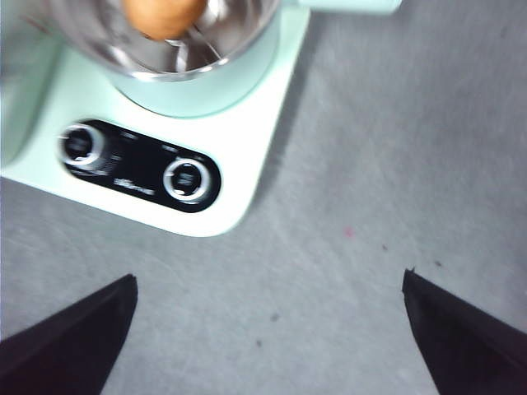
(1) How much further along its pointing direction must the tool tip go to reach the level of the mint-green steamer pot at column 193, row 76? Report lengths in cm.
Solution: 13.9 cm
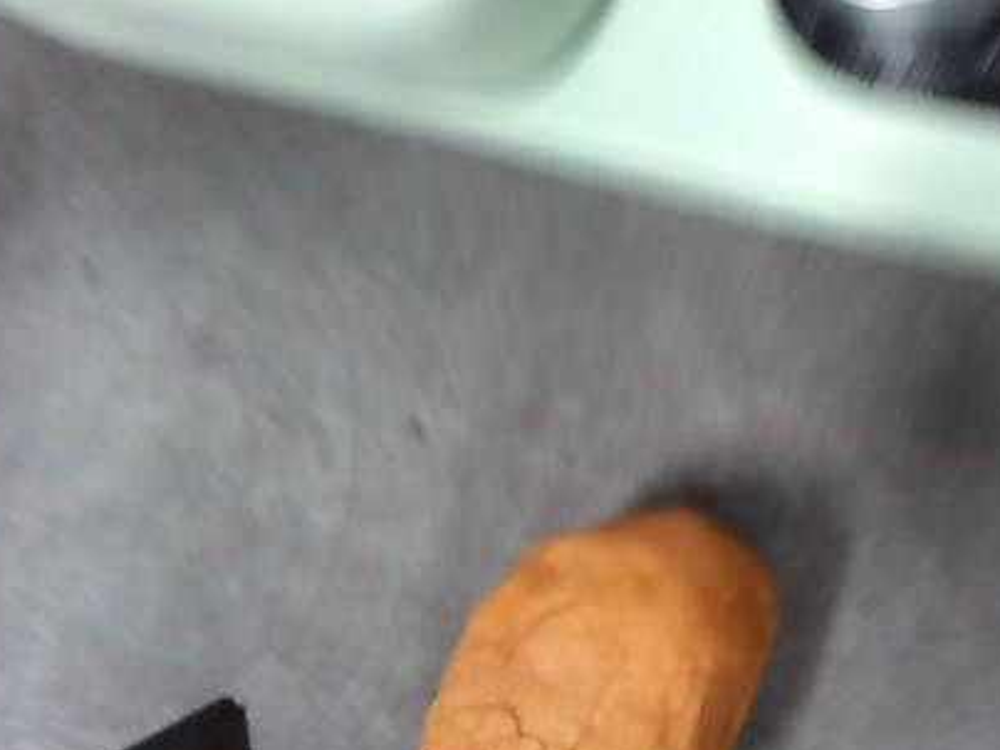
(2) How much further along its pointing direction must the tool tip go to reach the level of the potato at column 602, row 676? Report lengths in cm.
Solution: 6.0 cm
